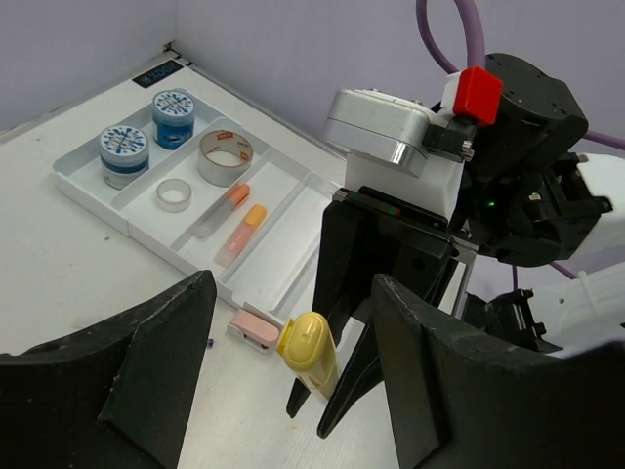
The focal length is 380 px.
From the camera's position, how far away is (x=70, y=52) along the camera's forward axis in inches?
24.02

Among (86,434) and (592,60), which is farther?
(592,60)

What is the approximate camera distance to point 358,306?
23.9 centimetres

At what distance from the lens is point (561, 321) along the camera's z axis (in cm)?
43.9

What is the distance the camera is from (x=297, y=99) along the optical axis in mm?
767

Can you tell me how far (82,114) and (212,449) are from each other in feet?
1.792

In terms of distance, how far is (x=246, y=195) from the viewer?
0.607 meters

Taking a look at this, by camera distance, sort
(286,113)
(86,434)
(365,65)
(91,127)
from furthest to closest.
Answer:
(286,113)
(365,65)
(91,127)
(86,434)

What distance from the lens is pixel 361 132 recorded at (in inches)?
6.19

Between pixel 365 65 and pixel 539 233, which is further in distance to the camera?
pixel 365 65

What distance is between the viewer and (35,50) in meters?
0.558

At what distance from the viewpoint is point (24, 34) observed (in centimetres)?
53.4

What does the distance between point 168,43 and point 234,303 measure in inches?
23.78

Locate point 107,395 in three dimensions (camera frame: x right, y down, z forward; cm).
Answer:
(-3.7, 3.0, 7.2)

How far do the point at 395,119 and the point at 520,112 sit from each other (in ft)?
0.294

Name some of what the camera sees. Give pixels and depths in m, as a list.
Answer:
- pink eraser (256, 327): 0.472 m
- yellow highlighter (311, 352): 0.157 m
- tray (293, 278): 0.562 m

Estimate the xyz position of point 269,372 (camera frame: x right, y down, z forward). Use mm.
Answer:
(-45, 169, 482)

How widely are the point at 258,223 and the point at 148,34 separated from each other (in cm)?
46.5
